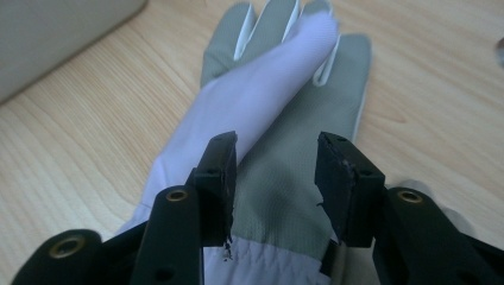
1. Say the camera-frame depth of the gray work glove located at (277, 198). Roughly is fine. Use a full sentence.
The distance between the lens and the gray work glove located at (277, 198) is 12 cm.
